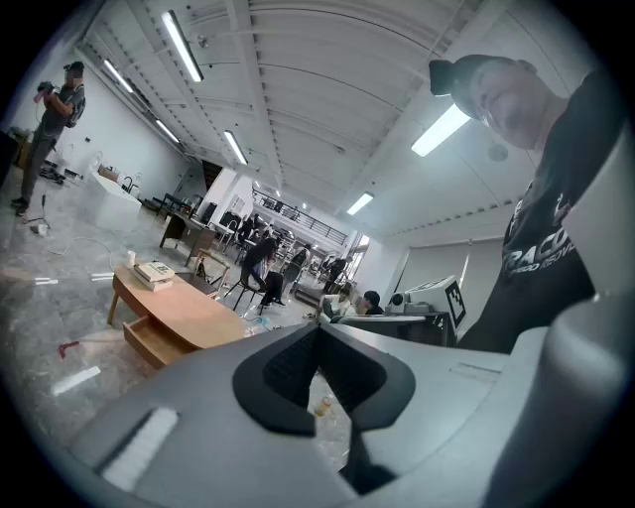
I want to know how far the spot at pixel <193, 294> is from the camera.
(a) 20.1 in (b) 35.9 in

b

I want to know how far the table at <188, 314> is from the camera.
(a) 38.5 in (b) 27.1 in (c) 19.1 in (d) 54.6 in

b

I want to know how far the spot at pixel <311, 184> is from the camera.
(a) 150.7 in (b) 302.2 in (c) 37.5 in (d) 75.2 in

a

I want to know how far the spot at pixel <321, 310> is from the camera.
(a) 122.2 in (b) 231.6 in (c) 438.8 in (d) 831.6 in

a

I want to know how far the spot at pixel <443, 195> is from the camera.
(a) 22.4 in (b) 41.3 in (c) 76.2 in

c

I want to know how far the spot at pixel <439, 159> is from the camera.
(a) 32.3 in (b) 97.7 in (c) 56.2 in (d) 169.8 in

c

